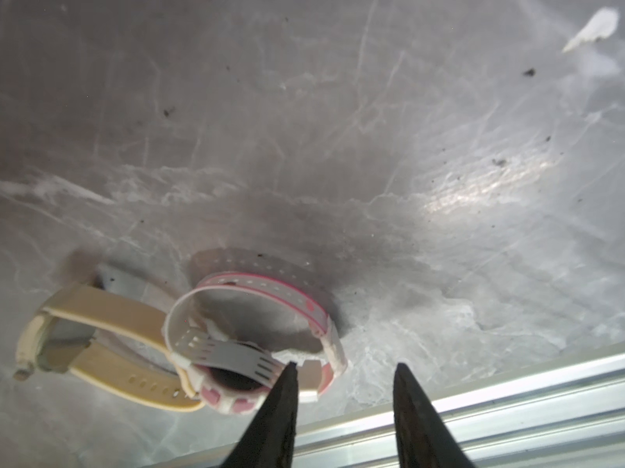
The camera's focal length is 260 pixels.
Quick one: fingertip distance to the watch at (83, 306)?
[A] 48 centimetres
[B] 10 centimetres
[C] 103 centimetres
[D] 22 centimetres
B

